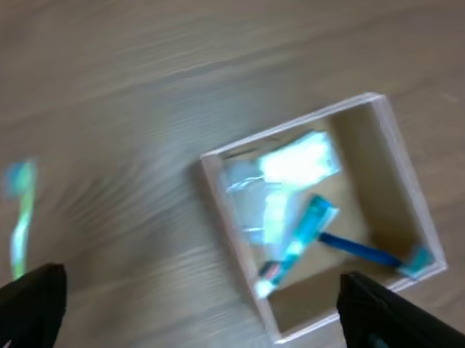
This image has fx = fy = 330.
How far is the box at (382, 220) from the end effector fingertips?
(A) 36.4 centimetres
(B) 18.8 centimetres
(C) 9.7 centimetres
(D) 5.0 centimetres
A
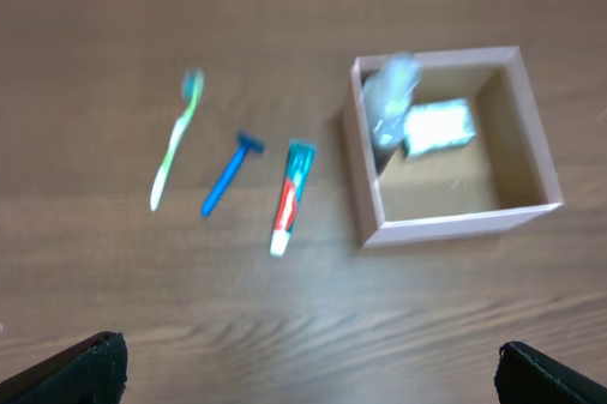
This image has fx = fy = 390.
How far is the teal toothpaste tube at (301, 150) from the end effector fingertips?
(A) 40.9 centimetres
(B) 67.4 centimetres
A
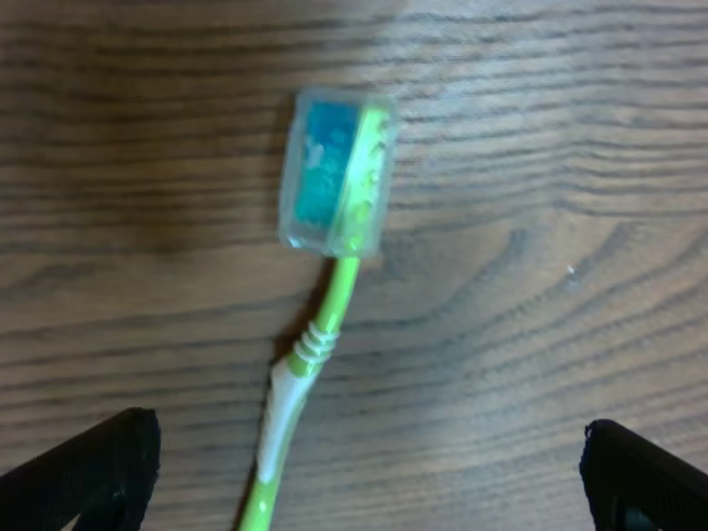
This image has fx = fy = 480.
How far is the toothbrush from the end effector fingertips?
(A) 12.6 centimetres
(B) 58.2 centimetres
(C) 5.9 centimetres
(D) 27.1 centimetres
C
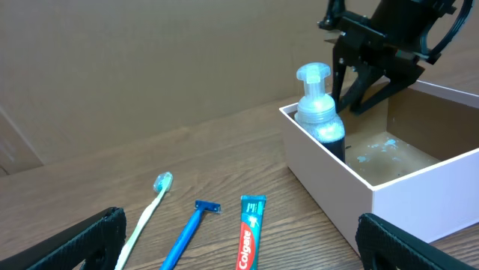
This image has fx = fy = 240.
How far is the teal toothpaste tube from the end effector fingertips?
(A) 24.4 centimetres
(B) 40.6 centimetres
A
